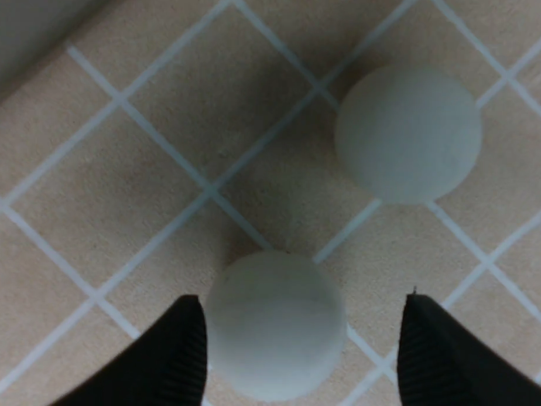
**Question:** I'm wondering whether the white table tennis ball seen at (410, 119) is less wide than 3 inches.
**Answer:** yep

